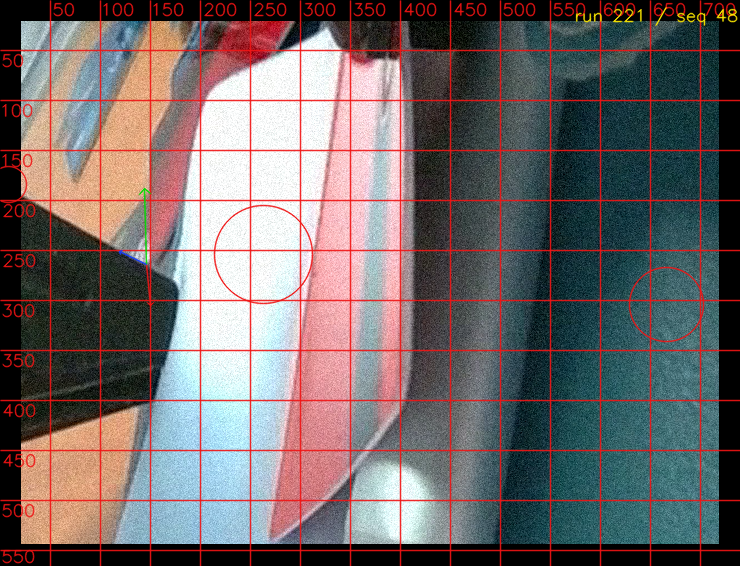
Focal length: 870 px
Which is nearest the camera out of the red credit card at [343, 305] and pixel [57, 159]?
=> The red credit card at [343, 305].
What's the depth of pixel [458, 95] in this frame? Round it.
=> About 10 cm.
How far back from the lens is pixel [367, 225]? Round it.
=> About 10 cm.
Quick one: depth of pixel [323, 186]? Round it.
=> About 13 cm.
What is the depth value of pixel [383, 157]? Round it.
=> About 10 cm.
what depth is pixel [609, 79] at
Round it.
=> About 9 cm.
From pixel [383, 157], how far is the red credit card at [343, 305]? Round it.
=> About 2 cm.
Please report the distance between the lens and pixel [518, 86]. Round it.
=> About 9 cm.
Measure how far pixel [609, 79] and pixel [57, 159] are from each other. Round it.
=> About 37 cm.
